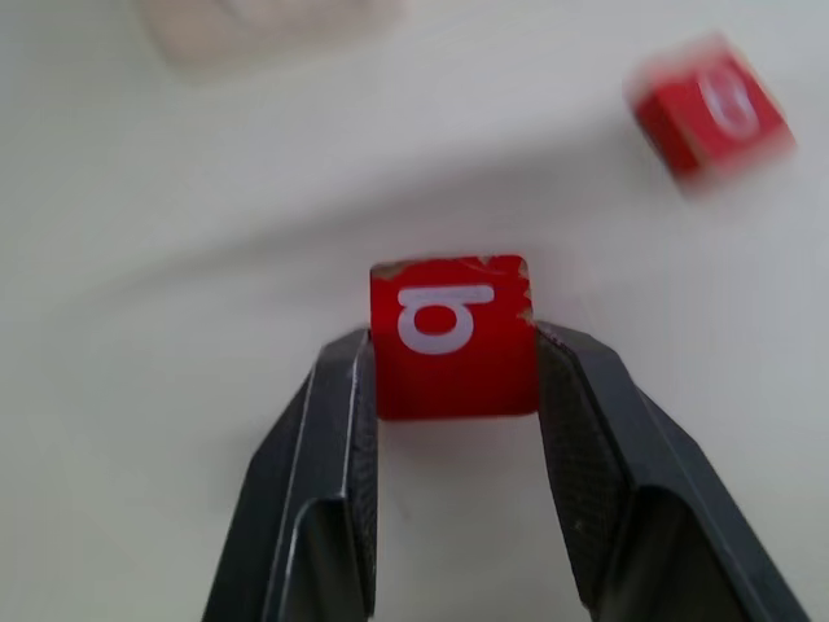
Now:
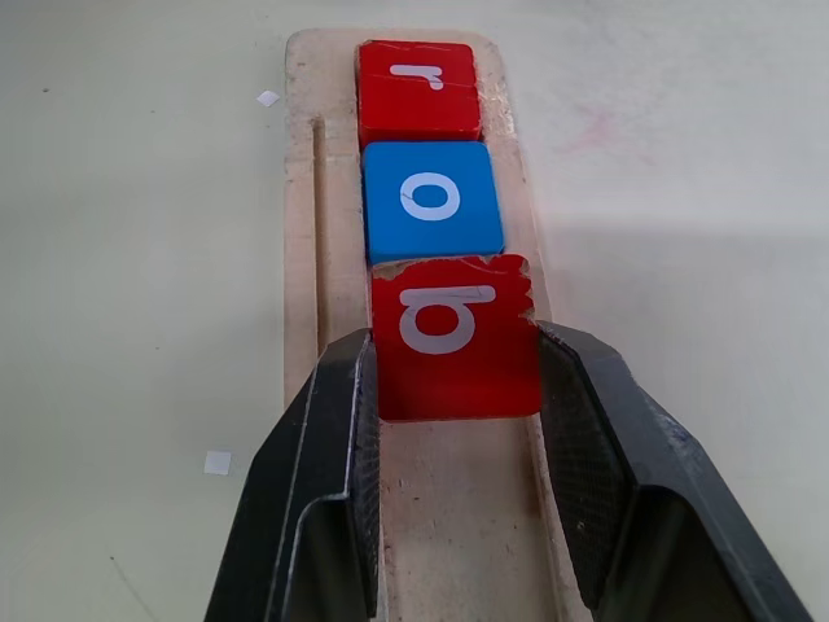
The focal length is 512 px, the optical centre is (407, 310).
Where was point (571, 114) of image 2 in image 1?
out of view
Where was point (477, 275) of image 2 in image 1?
moved
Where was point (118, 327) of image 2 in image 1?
out of view
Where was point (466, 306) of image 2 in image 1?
moved
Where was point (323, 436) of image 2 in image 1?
on the gripper
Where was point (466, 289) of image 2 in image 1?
moved
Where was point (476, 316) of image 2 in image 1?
moved
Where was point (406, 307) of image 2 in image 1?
moved
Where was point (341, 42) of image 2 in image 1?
out of view
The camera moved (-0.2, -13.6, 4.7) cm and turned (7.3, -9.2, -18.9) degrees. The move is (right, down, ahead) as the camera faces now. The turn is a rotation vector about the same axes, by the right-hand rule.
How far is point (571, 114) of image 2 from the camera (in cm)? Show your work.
Match in image 1: out of view, so can't triangulate
Depth by eye: about 14.2 cm
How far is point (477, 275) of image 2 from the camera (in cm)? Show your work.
Match in image 1: it moved, so can't triangulate
Depth by eye: about 9.9 cm
